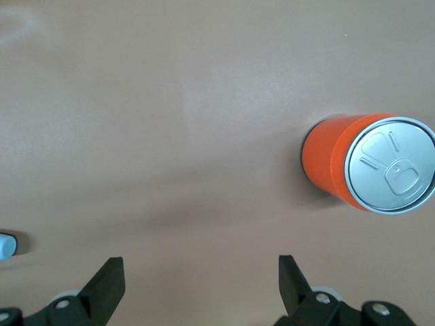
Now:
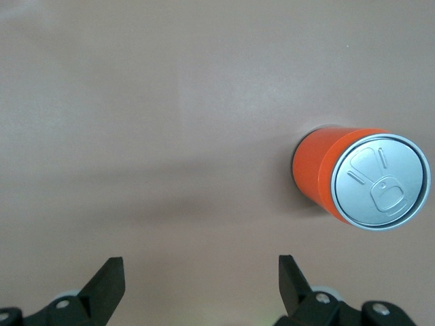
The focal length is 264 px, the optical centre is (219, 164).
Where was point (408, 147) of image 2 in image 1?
[418, 128]
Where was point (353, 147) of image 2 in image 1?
[363, 134]
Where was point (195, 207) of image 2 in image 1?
[209, 209]
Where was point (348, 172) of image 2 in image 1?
[360, 159]
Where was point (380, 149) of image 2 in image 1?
[390, 133]
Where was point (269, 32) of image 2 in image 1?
[266, 29]
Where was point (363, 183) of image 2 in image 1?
[377, 168]
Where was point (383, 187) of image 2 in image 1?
[397, 170]
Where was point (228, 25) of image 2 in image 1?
[226, 26]
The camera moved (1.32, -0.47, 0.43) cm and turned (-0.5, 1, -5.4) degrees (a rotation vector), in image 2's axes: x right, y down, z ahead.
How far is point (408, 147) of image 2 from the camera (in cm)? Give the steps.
Match in image 1: (418, 128)
Lens distortion: small
Without the rotation = (418, 128) rotated by (0.5, -1, 5.4) degrees = (414, 145)
Disparity in x = 414 - 408 = 6 px, too small to triangulate
Depth by eye ≈ 42.9 cm
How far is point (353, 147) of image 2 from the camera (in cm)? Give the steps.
Match in image 1: (363, 134)
Lens distortion: small
Without the rotation = (363, 134) rotated by (0.5, -1, 5.4) degrees = (359, 145)
Disparity in x = 359 - 353 = 6 px, too small to triangulate
Depth by eye ≈ 43.0 cm
